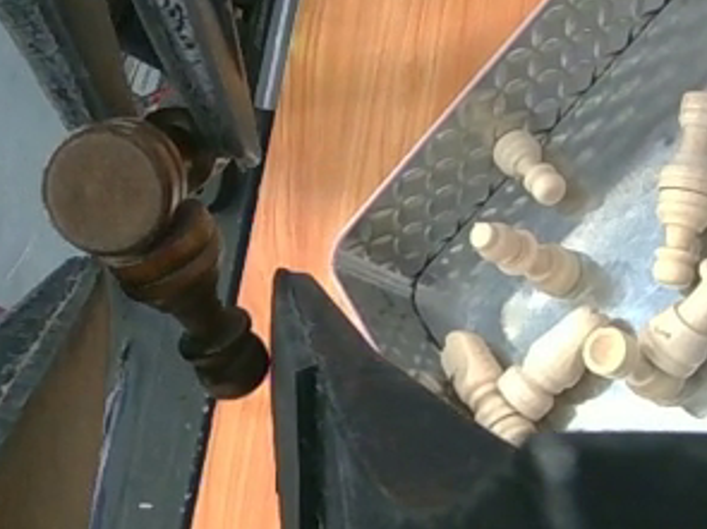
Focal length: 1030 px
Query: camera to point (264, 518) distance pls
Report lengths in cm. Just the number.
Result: 41.3
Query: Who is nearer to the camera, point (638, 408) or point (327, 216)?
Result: point (638, 408)
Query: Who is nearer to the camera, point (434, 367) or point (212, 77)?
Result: point (212, 77)
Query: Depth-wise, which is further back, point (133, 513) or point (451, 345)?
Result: point (133, 513)
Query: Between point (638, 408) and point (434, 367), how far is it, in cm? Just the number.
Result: 6.8
